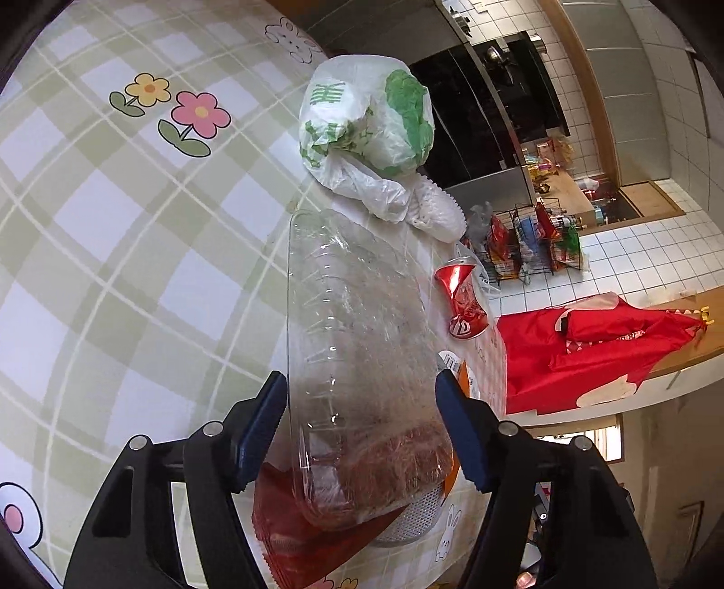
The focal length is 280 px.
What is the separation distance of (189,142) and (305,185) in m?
0.090

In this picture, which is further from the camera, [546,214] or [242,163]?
[546,214]

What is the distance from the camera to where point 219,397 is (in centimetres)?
11.2

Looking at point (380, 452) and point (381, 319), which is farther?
point (381, 319)

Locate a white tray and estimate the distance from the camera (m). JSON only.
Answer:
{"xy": [421, 517], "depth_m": 0.169}

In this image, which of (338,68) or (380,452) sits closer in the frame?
(380,452)

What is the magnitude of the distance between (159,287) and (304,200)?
117 mm

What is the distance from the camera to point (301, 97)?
19.7 centimetres

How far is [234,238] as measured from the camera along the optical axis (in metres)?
0.133

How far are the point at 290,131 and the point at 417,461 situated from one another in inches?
9.11

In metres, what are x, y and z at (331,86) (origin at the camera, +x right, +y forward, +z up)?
(-0.019, 0.149, 0.147)

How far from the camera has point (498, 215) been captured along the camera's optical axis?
1677 millimetres

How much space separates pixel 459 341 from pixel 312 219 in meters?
0.312

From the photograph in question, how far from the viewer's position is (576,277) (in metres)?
1.246

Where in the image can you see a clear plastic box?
(358, 317)

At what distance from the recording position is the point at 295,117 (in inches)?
7.35

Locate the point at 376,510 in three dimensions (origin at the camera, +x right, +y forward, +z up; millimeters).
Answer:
(7, 95, -90)

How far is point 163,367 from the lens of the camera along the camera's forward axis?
0.093 metres

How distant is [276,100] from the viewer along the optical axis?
172mm

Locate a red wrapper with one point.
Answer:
(294, 544)
